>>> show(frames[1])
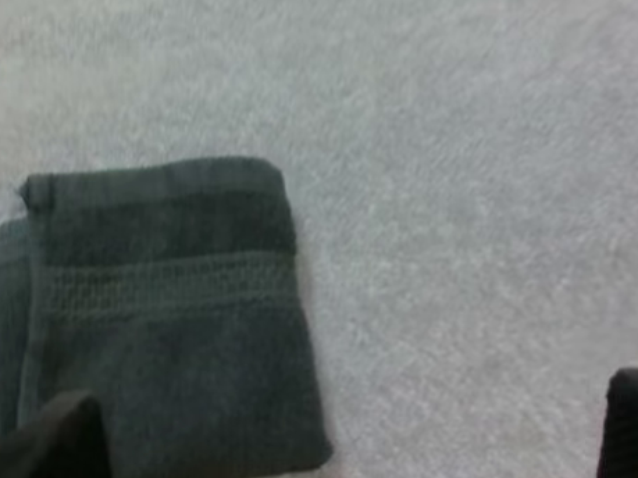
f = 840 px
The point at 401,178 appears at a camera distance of 16.7 inches.
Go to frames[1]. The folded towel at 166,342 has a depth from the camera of 14.7 inches.
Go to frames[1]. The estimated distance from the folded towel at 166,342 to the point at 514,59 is 9.2 inches.
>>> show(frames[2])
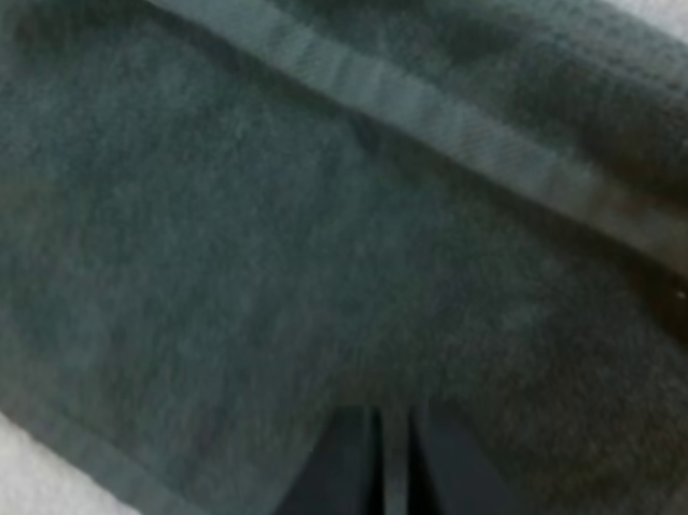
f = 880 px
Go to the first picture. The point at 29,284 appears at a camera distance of 14.8 inches.
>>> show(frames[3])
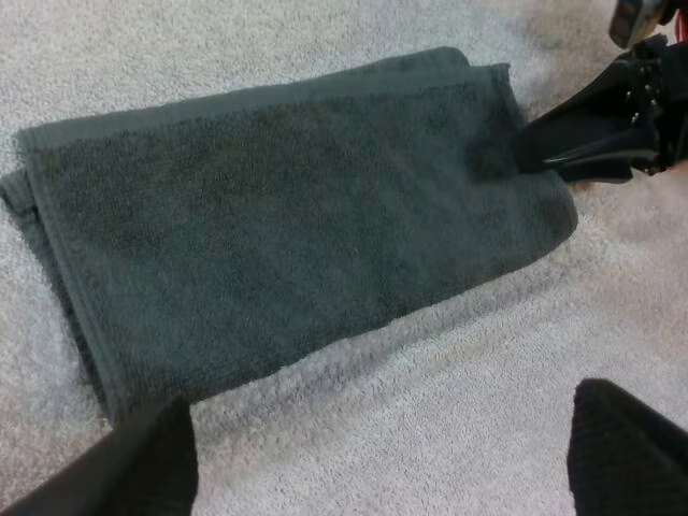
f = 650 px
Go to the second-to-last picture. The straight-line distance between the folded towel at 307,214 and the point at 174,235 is 1.9 inches.
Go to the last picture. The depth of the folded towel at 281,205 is 13.1 inches.
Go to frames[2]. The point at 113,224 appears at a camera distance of 12.3 inches.
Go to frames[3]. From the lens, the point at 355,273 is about 13.4 inches away.
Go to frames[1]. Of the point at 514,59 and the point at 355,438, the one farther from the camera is the point at 514,59.
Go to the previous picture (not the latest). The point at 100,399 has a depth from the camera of 12.2 inches.
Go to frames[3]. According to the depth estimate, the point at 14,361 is 10.4 inches from the camera.
